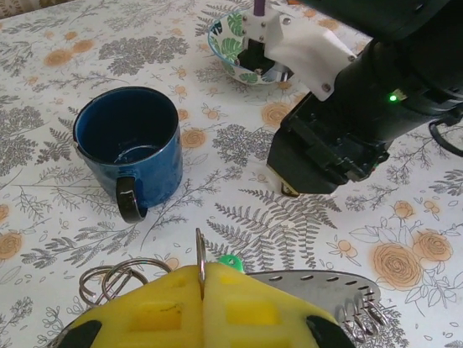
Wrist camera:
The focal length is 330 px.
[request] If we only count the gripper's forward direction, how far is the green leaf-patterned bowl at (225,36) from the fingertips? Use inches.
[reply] ~15.0 inches
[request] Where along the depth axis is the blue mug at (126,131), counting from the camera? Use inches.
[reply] ~12.9 inches
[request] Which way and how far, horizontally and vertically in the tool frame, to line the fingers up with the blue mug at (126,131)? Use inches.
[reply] left by 2.9 inches, down by 1.8 inches
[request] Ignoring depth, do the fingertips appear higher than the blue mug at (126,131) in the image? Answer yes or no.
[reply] no
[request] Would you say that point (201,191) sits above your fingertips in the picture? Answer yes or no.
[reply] yes
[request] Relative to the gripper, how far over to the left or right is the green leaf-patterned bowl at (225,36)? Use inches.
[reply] right by 1.3 inches
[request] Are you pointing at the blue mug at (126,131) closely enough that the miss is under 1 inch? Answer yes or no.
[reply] no
